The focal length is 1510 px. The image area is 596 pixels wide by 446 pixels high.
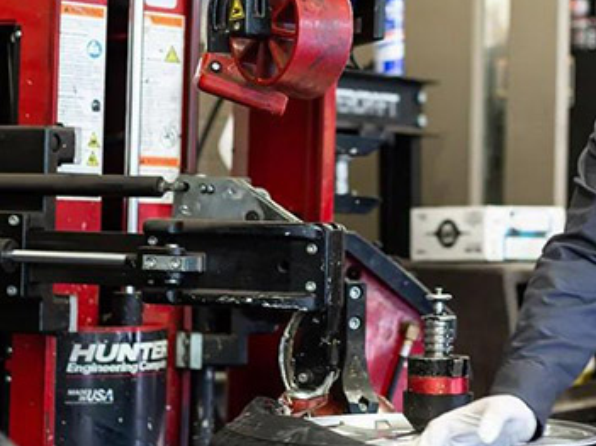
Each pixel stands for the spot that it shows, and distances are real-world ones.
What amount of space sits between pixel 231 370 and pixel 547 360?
1.36m

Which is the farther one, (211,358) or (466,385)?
(211,358)

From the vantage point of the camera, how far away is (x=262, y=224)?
88.0 inches

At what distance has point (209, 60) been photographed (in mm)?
2438

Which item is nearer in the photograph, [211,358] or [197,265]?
[197,265]

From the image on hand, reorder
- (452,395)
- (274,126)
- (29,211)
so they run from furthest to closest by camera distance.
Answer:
(274,126)
(29,211)
(452,395)

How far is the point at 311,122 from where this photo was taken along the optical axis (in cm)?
303

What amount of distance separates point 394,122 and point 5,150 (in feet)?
7.38

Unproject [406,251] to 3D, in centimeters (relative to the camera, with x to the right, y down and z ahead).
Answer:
(36, 10, 503)

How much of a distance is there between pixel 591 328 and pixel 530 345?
0.10 meters

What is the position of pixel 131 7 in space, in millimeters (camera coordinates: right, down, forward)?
(-293, -381, 2695)

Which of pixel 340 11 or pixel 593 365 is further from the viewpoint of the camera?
pixel 593 365

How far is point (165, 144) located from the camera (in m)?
2.76

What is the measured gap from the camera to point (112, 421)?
260 cm

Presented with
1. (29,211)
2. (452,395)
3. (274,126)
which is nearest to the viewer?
(452,395)

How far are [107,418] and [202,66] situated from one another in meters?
0.62

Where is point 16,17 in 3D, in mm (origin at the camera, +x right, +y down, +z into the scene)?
(-472, -345, 2573)

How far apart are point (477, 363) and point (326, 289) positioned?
263 cm

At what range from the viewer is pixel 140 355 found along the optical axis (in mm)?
2626

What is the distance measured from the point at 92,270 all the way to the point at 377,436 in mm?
579

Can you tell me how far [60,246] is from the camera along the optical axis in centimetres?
232

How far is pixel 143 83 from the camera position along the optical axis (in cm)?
272

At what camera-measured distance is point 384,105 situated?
14.7ft
